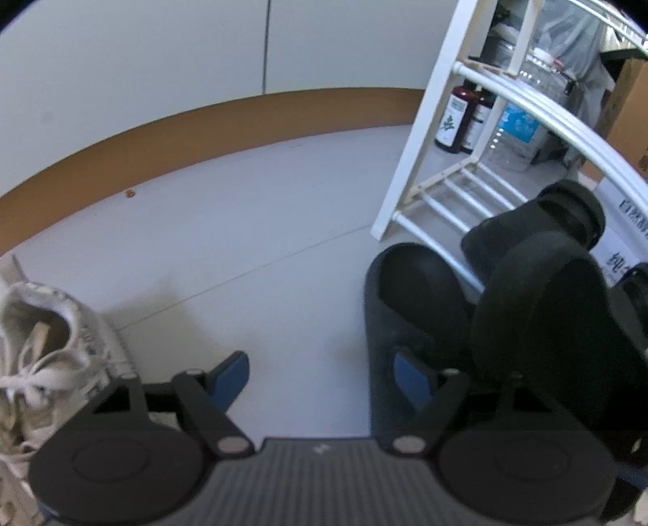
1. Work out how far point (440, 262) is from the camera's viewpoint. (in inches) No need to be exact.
Somewhere near 11 in.
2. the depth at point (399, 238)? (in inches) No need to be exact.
14 in from the camera.
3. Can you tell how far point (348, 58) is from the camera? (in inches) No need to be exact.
Approximately 14 in.
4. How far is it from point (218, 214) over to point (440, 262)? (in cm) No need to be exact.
Around 25 cm, point to point.
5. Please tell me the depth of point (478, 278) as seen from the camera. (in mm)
About 249 mm from the camera.
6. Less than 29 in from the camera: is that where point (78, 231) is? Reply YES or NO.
YES
